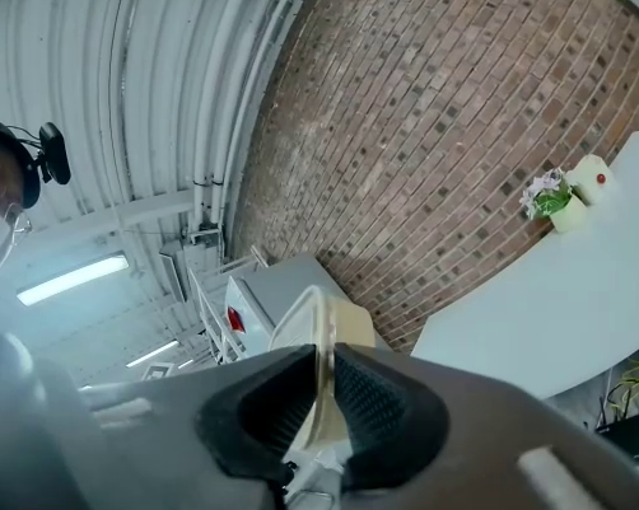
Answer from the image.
[INFO] the point at (397, 290) distance from lens: 95 centimetres
[INFO] the point at (245, 342) camera distance: 105 centimetres
[INFO] the point at (288, 157) depth: 117 centimetres
